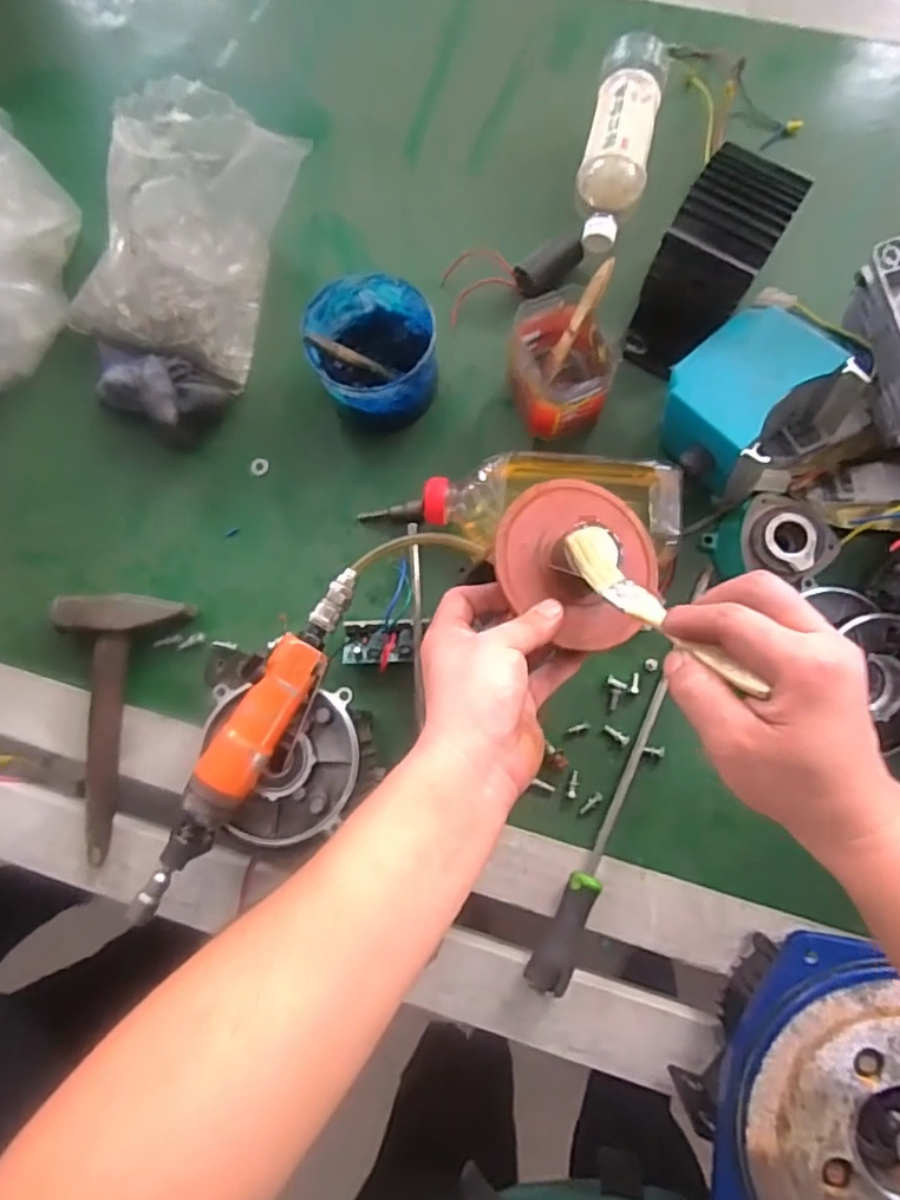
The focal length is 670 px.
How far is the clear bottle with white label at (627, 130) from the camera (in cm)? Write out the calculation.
Opposite edges: (646, 31), (593, 255)
True size ~ 22.8 cm
Size in pixels = sqrt((646 - 593)**2 + (255 - 31)**2) = 230 px
Distance = focal length * true size / size in pixels = 670 * 22.8 / 230 = 66.4 cm
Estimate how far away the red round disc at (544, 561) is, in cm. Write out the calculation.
Opposite edges: (576, 480), (576, 652)
True size ~ 11.2 cm
Size in pixels = 652 - 480 = 172 px
Distance = focal length * true size / size in pixels = 670 * 11.2 / 172 = 43.6 cm
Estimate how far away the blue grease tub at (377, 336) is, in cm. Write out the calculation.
Opposite edges: (370, 273), (370, 431)
True size ~ 14.9 cm
Size in pixels = 431 - 273 = 158 px
Distance = focal length * true size / size in pixels = 670 * 14.9 / 158 = 63.2 cm
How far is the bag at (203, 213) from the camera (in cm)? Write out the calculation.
Opposite edges: (221, 91), (153, 350)
True size ~ 25.4 cm
Size in pixels = sqrt((221 - 153)**2 + (350 - 91)**2) = 268 px
Distance = focal length * true size / size in pixels = 670 * 25.4 / 268 = 63.5 cm
